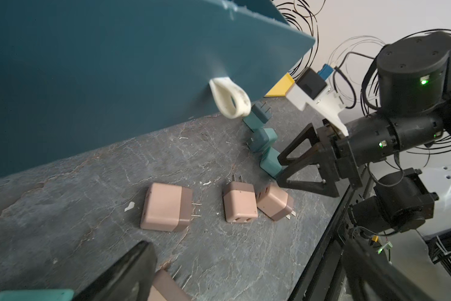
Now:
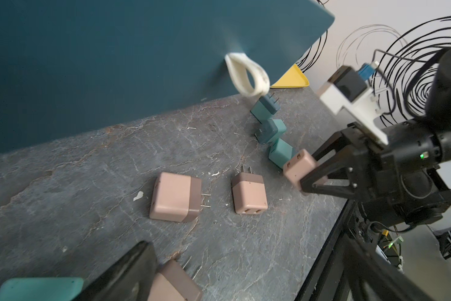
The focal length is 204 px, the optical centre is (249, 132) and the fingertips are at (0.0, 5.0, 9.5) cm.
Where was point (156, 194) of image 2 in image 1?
[147, 204]
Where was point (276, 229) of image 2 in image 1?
[267, 237]
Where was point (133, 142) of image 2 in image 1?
[125, 153]
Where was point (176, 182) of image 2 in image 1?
[167, 192]
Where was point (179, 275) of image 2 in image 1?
[168, 285]
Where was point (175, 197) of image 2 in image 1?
[166, 207]
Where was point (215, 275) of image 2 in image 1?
[205, 284]
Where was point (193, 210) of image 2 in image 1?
[183, 220]
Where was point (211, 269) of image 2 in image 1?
[201, 278]
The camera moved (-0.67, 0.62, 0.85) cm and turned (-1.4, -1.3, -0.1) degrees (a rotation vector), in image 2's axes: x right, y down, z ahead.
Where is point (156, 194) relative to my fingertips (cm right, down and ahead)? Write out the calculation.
In image 1: (147, 204)
Lens distortion: small
Without the rotation = (147, 204) rotated by (1.4, 1.3, 0.1) degrees = (153, 198)
Parallax in y = 198 - 194 = 4 px, too small to triangulate
Depth by eye: about 20.0 cm
Right of the camera: about -9.1 cm
Down from the camera: about 5.6 cm
From the fingertips = (right, down, depth) - fingertips = (-9.1, 5.6, 20.0) - (0.0, 5.0, 9.5) = (-9.1, 0.6, 10.5) cm
Between the fingers? no
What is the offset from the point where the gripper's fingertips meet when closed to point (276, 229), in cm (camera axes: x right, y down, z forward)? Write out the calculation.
In image 1: (267, 237)
Lens distortion: small
Without the rotation = (267, 237) rotated by (1.4, 1.3, 0.1) degrees = (271, 231)
Parallax in x = 271 - 276 = -5 px, too small to triangulate
Depth by eye: about 29.0 cm
Right of the camera: about 3.9 cm
Down from the camera: about 12.8 cm
From the fingertips = (right, down, depth) - fingertips = (3.9, 12.8, 29.0) - (0.0, 5.0, 9.5) = (3.9, 7.8, 19.5) cm
Between the fingers? no
